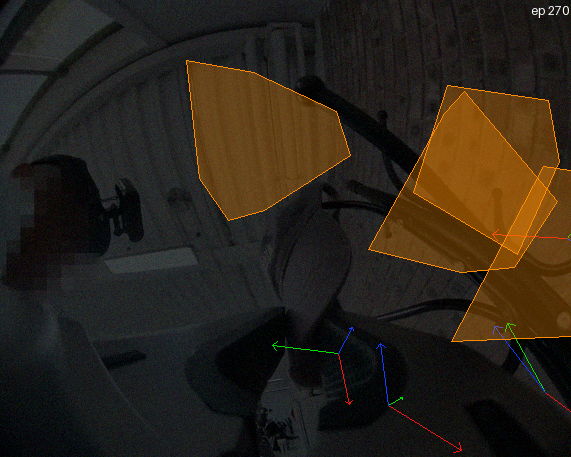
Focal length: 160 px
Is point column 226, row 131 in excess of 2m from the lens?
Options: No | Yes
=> No
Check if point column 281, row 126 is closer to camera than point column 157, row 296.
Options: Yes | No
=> Yes
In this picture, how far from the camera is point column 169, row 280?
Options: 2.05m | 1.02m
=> 2.05m
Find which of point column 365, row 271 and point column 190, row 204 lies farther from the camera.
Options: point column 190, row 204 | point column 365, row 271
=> point column 190, row 204
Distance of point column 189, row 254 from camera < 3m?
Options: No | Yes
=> Yes
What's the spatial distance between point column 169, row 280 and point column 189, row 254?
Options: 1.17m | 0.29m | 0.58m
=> 1.17m
